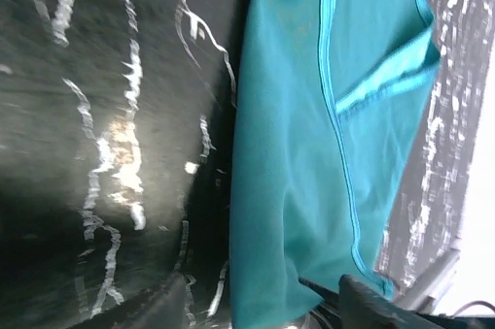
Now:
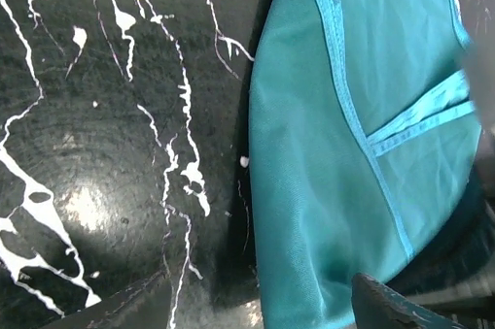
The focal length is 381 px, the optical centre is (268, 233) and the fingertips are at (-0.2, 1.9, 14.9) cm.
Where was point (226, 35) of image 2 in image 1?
[190, 9]
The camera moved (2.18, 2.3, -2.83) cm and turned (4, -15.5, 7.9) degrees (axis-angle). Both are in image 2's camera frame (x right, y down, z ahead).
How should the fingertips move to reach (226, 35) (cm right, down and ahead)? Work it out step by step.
In image 1: (190, 9)
Lens distortion: small
Corrected for the turn = (190, 9) rotated by (-4, 15.5, -7.9) degrees = (268, 54)
Shift in x = 268 - 226 = 42 px
Pixels from centre = 268 - 268 = 0 px
Depth = (focal length * move right - pixels from centre * move ahead) / shift = (381 * 2.18 - 0 * (-2.83)) / 42 = (830.58 - 0) / 42 = 830.58 / 42 = 19.8 cm
Right of the camera = (x - centre x) * depth / focal length = (226 - 268) * 19.8 / 381 = -2.2 cm
Down from the camera = (y - centre y) * depth / focal length = (35 - 233) * 19.8 / 381 = -10.3 cm
From the fingertips = (right, down, depth) - fingertips = (-2.2, -10.3, 19.8) - (-0.2, 1.9, 14.9) = (-2.0, -12.2, 4.9) cm
Between the fingers? no
